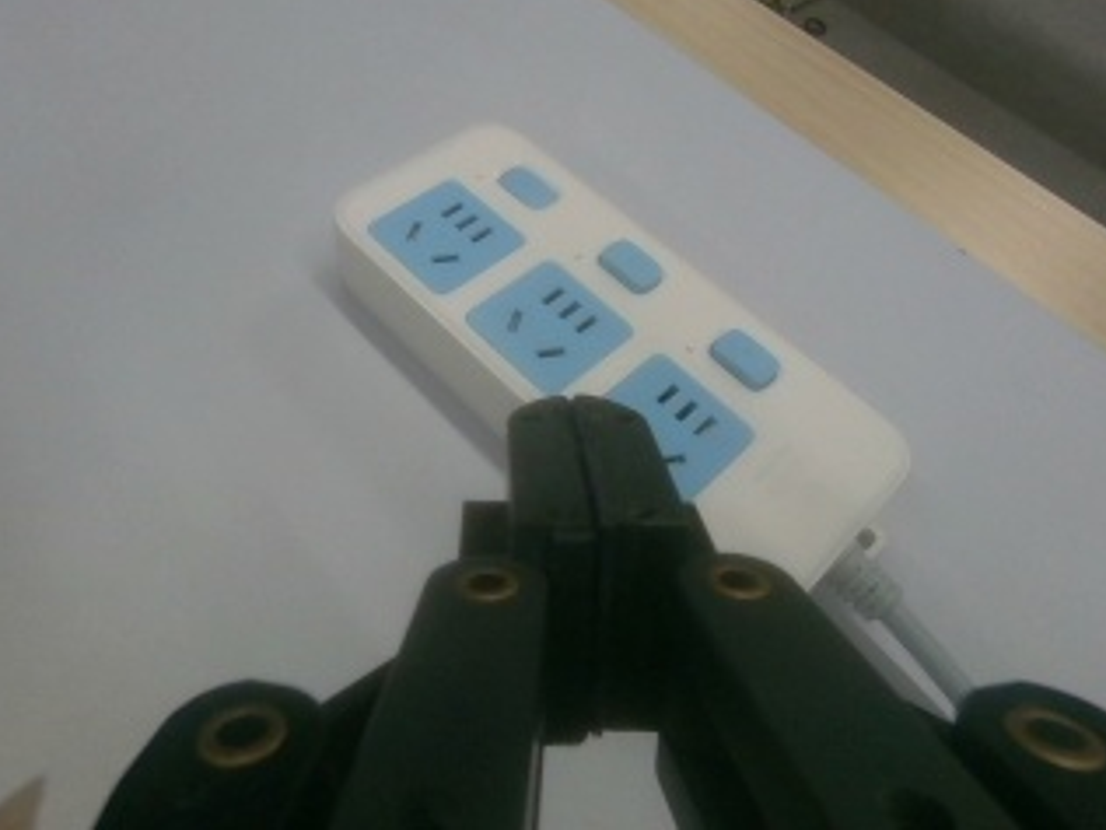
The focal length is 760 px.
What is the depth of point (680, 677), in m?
0.074
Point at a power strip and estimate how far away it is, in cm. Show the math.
Pixel: (523, 285)
Opposite edges: (375, 179), (849, 545)
Size in the image = √((849 − 375)² + (545 − 179)²) = 599 px
True size ≈ 16.6 cm
Depth = focal length × true size ÷ size in the image = 760 × 16.6 ÷ 599 = 21.1 cm
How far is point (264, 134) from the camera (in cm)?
27.7
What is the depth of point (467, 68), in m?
0.308
